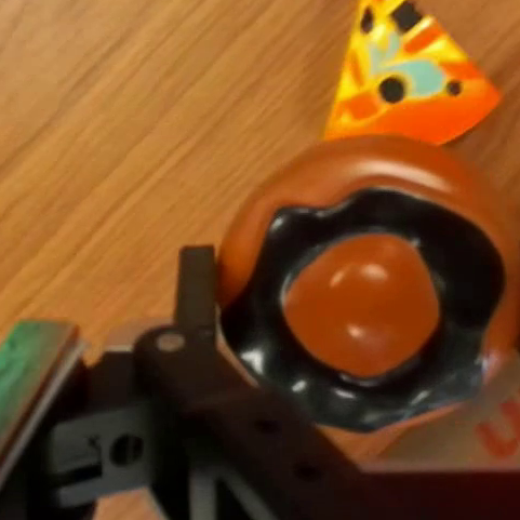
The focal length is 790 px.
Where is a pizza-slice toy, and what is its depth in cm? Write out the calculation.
Location: (415, 92)
Edge pixels: (348, 47), (493, 85)
Apparent span = √((493 - 348)² + (85 - 47)²) = 150 px
True span ≈ 5.4 cm
Depth = focal length · true span / apparent span = 790 · 5.4 / 150 = 28.4 cm
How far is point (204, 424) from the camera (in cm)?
10.2
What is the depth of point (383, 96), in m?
0.29
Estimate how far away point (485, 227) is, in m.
0.15
